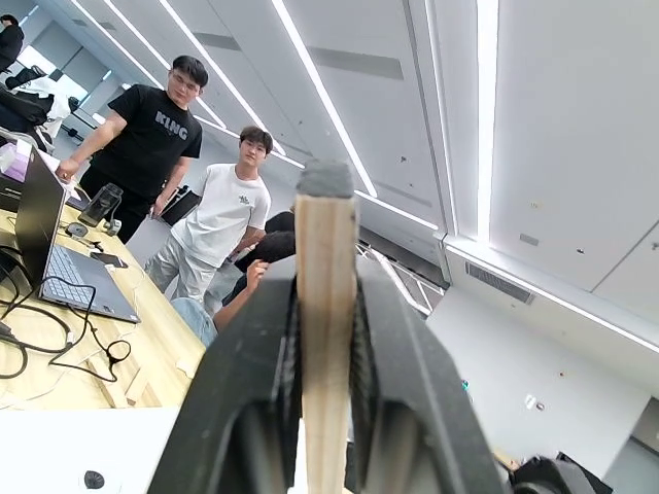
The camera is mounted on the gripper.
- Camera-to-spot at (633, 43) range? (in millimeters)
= 1467
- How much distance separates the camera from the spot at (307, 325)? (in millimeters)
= 74
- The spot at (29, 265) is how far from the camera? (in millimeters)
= 681
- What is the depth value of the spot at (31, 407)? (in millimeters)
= 426
